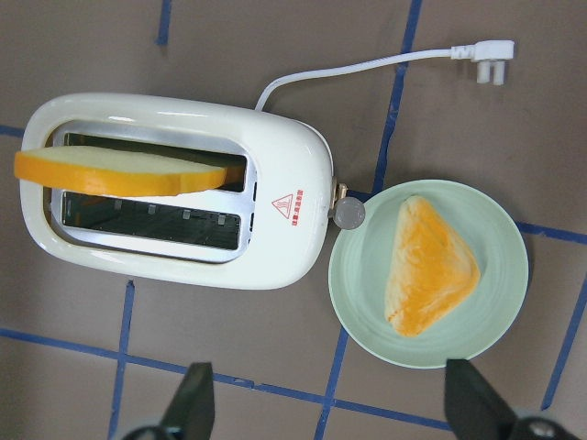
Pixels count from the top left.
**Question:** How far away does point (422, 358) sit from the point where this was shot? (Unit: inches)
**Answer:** 17.6 inches.

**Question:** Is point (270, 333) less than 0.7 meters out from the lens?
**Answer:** Yes

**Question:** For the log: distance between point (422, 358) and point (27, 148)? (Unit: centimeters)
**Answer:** Best guess: 40.2 centimeters.

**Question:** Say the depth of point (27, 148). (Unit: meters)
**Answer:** Roughly 0.292 meters from the viewpoint.

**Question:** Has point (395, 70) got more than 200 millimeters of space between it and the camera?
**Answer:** Yes

